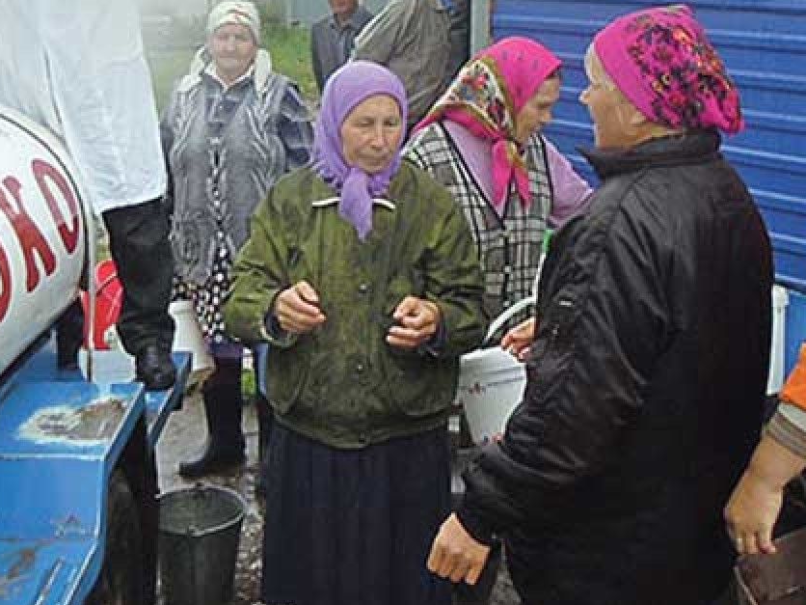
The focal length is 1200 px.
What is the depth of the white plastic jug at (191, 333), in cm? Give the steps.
Edges: (175, 300), (205, 375)
Real size ≈ 31.0 cm
Size in the image = √((205 − 175)² + (375 − 300)²) = 81 px
Distance from the camera = focal length × real size ÷ size in the image = 1200 × 31.0 ÷ 81 = 459.3 cm
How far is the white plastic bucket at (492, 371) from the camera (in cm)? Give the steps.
Edges: (533, 298), (473, 446)
Real size ≈ 42.3 cm
Size in the image = √((533 − 473)² + (446 − 298)²) = 160 px
Distance from the camera = focal length × real size ÷ size in the image = 1200 × 42.3 ÷ 160 = 317.2 cm
